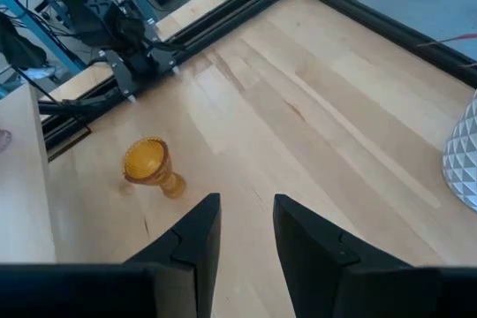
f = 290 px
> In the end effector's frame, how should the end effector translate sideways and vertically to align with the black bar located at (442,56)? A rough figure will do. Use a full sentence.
Aligning the claw with the black bar located at (442,56) in gripper coordinates takes 297 millimetres right and 49 millimetres up.
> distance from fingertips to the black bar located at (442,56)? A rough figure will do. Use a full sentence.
The straight-line distance between the gripper tips and the black bar located at (442,56) is 444 millimetres.
